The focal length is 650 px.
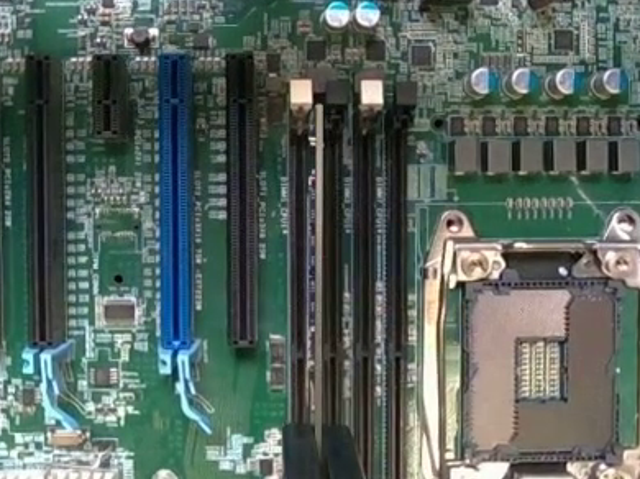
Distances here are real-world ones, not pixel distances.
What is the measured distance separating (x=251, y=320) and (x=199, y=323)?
0.059 feet

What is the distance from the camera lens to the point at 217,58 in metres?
0.201

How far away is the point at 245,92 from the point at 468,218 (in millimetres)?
82

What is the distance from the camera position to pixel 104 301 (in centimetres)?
20.3

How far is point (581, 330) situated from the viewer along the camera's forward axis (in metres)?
0.216

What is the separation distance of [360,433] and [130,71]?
0.449 feet

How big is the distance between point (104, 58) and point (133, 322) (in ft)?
0.274

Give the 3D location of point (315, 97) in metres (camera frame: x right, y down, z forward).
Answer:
(-0.001, -0.045, 0.202)

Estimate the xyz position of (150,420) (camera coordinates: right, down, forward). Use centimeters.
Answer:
(-5.5, 5.8, 20.7)

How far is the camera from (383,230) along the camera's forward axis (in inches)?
8.23

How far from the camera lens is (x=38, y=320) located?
0.631ft

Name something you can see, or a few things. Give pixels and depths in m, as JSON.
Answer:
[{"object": "CPU socket", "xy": [544, 369], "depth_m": 0.218}]

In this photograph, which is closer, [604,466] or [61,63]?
[61,63]

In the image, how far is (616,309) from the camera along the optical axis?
8.54 inches

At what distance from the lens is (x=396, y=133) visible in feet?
0.663

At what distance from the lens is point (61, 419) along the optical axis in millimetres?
187

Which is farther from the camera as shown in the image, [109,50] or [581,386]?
[581,386]
